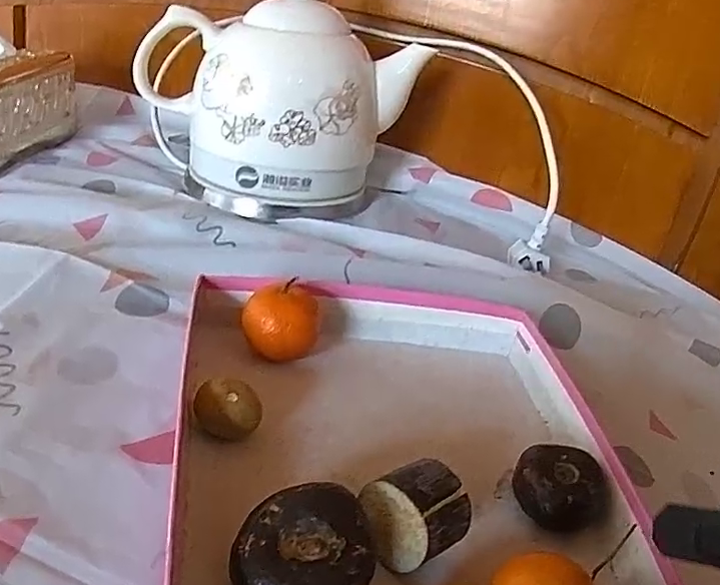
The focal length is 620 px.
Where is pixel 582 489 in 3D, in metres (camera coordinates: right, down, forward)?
(0.097, 0.077, 0.241)

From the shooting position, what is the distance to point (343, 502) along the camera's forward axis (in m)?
0.192

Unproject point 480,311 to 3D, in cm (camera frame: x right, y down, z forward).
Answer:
(6.7, 0.8, 34.0)

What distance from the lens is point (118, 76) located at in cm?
65.4

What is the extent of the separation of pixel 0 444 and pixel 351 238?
283 millimetres

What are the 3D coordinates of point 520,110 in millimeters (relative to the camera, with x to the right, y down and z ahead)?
(149, -173, 541)

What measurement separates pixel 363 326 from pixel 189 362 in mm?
103

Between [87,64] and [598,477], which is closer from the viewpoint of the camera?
[598,477]

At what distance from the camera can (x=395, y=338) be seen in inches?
13.37

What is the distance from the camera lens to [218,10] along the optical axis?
59.2cm

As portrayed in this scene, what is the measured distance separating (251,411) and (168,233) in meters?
0.206

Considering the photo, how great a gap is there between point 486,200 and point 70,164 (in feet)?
1.219

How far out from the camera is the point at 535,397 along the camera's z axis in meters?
0.328

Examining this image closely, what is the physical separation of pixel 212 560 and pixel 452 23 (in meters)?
0.500

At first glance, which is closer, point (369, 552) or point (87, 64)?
point (369, 552)

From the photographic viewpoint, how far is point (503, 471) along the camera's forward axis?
27.0 centimetres

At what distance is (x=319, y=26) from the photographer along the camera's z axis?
44.0 centimetres

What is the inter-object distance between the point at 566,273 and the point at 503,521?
0.320 m

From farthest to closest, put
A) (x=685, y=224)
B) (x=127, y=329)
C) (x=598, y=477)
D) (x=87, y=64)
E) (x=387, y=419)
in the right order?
(x=87, y=64) > (x=685, y=224) > (x=127, y=329) > (x=387, y=419) > (x=598, y=477)

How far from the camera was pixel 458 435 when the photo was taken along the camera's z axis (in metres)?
0.284

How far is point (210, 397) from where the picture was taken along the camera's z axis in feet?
0.790

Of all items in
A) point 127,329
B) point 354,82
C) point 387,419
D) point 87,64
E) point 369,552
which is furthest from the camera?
point 87,64
